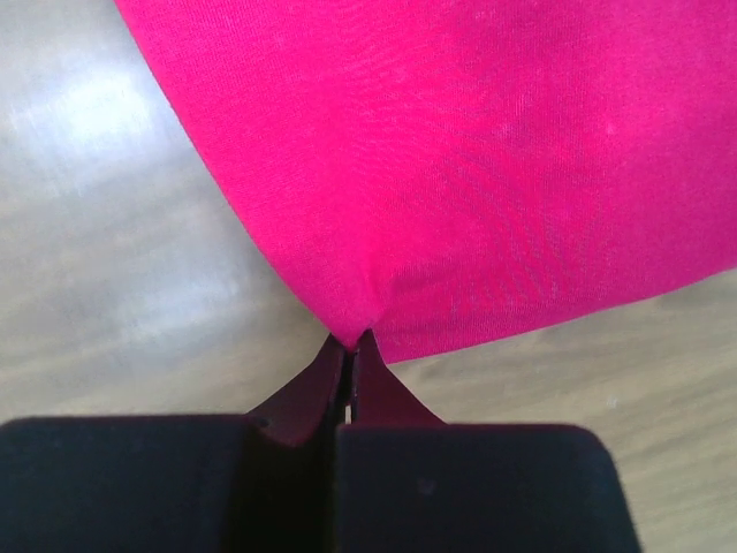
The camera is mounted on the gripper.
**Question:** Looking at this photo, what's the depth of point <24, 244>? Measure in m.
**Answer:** 0.129 meters

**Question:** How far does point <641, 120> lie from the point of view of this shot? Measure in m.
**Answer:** 0.129 meters

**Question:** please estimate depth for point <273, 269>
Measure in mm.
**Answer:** 140 millimeters

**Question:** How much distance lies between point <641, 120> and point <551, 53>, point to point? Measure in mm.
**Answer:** 35 millimeters

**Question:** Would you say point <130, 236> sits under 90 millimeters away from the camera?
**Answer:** No

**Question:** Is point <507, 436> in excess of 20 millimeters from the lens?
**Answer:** Yes

